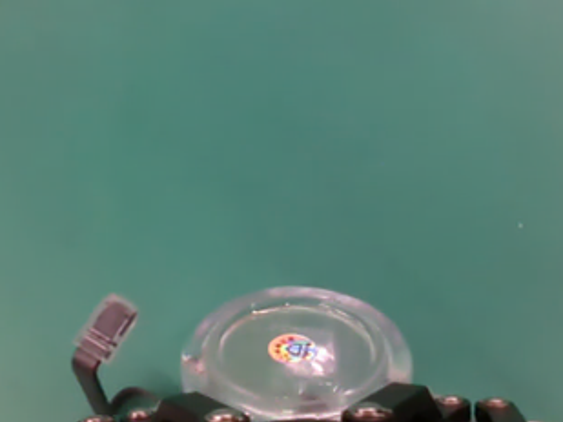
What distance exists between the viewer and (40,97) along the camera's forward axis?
0.460 m

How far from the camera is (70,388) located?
0.405 metres

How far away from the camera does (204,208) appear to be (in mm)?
434

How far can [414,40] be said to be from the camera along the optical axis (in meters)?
0.462

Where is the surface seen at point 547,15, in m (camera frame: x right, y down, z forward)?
(0.152, -0.112, 0.464)

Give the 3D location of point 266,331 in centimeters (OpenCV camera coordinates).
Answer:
(-0.5, 3.8, 26.1)

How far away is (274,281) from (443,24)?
178 millimetres

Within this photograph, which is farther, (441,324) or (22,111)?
(22,111)

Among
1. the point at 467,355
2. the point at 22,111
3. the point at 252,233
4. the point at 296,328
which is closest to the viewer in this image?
the point at 296,328

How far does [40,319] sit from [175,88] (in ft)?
0.470

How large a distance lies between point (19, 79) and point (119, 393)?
189 mm

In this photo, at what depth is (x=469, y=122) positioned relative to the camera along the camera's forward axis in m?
0.443

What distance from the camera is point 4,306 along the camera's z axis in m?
0.421

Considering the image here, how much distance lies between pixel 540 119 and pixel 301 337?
9.57 inches

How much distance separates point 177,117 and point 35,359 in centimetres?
14.6

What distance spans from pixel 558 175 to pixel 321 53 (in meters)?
0.146

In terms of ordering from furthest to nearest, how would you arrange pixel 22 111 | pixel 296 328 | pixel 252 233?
pixel 22 111, pixel 252 233, pixel 296 328

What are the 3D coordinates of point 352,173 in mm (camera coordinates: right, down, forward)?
(38, -20, 437)

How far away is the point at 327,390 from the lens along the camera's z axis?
246 millimetres

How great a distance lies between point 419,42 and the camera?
1.514 feet

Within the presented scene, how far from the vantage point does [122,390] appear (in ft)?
1.304

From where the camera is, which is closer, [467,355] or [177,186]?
[467,355]

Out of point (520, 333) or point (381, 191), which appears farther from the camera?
point (381, 191)
